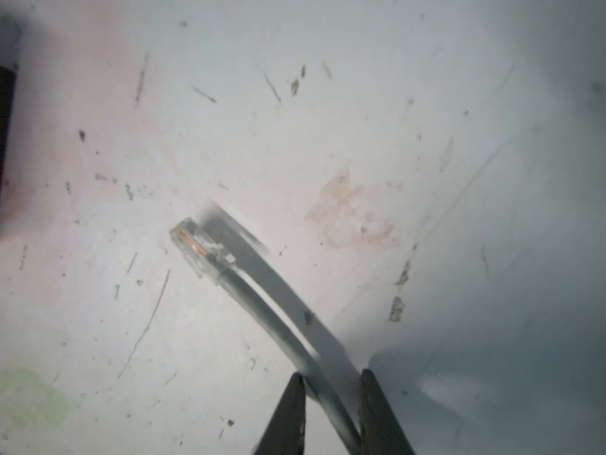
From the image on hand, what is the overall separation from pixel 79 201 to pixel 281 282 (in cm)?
8.6

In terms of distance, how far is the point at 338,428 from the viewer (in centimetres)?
9.3

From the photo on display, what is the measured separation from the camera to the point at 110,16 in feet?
0.331

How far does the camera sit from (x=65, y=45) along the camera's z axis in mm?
105

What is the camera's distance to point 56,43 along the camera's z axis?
0.348 ft

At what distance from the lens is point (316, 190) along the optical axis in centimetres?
9.1

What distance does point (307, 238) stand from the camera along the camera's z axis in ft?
0.304

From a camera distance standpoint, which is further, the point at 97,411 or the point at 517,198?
the point at 97,411

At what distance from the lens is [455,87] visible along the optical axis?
0.259 feet

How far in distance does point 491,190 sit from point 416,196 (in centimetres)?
2.4

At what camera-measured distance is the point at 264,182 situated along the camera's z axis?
0.094m

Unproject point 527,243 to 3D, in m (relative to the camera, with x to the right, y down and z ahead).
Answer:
(0.074, 0.005, 0.078)

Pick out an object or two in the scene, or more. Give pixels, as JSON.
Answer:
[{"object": "grey cable", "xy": [269, 315]}]

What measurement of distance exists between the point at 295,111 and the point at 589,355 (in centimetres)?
12.7

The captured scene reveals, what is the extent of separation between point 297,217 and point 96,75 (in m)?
0.089

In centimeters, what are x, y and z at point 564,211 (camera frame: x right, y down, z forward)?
(8.4, -0.5, 7.5)

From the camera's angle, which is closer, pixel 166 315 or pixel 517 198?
pixel 517 198
